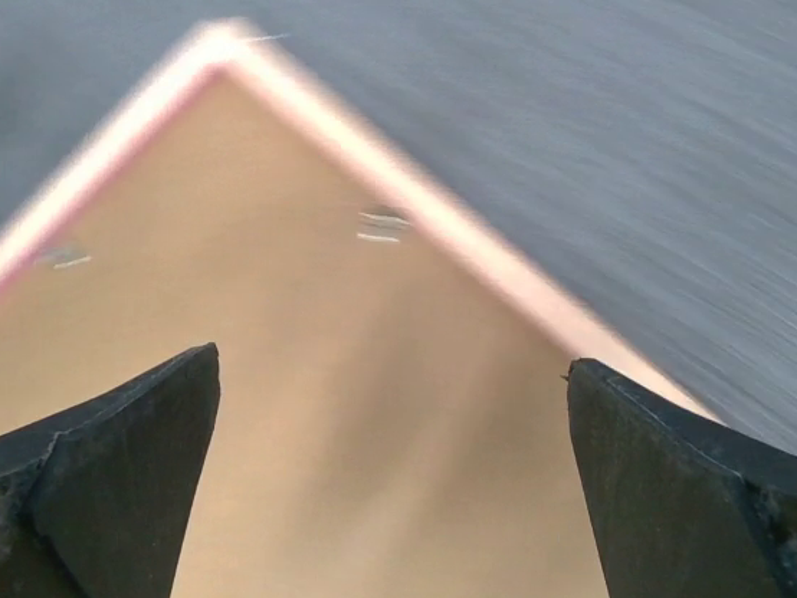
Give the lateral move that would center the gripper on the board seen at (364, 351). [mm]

left 13

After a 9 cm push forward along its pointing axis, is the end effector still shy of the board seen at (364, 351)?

no

